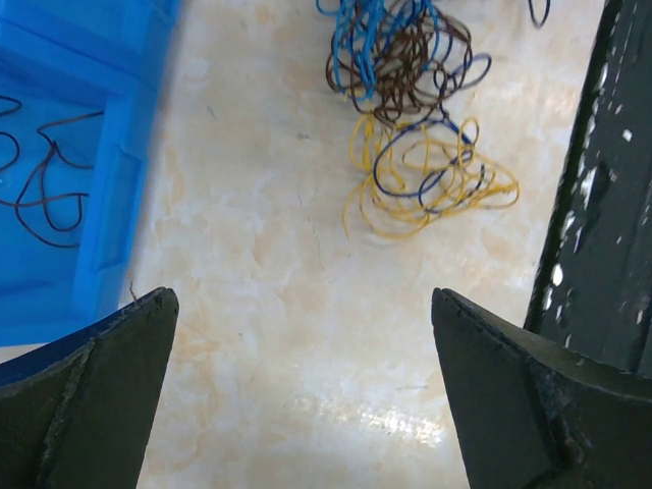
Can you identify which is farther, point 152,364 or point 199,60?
point 199,60

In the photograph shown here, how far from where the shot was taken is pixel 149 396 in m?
0.120

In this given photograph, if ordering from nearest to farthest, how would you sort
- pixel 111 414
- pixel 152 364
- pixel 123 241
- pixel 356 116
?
pixel 111 414 < pixel 152 364 < pixel 123 241 < pixel 356 116

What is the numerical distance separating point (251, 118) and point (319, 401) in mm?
195

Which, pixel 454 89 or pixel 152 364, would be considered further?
pixel 454 89

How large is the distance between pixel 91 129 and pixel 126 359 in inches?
9.47

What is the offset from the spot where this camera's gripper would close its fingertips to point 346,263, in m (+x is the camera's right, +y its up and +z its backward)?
(0.021, 0.007, -0.143)

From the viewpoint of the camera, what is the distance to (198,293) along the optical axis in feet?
0.973

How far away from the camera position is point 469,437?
4.61 inches

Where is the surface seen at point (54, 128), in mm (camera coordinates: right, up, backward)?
(-187, 80, -291)

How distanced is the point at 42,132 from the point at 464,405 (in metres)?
0.314

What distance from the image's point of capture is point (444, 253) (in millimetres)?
289

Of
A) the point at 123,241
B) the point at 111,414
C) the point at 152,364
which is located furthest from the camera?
the point at 123,241

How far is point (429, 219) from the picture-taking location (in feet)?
0.944

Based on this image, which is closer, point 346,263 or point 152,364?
point 152,364

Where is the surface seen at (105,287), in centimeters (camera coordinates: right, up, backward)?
(-13.2, -2.6, -25.5)

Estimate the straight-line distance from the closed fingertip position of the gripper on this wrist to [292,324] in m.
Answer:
0.150

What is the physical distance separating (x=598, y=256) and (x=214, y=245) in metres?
0.246

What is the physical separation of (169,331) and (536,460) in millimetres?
106

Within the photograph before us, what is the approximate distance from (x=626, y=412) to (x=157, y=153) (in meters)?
0.293

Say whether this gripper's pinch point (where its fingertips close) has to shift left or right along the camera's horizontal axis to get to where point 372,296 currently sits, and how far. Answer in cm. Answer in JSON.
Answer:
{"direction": "right", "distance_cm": 3.8}

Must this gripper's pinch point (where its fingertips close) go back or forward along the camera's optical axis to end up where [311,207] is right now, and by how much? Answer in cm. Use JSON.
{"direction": "forward", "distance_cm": 14.2}

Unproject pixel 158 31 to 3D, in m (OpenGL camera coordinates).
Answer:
(-0.098, 0.125, -0.251)

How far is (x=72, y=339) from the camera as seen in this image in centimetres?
9.6

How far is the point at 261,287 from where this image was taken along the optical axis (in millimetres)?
295

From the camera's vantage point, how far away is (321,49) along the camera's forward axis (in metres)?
0.287

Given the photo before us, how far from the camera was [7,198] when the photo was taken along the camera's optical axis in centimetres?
29.7
